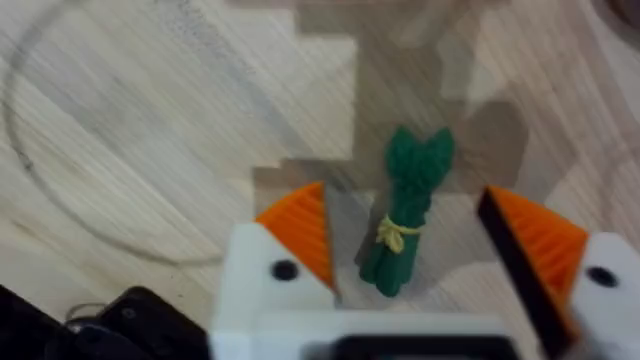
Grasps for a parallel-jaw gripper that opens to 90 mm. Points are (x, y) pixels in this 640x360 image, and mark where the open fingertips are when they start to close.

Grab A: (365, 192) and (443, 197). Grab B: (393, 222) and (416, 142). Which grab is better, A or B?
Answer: A

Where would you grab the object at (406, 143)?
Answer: [[363, 201], [437, 216]]

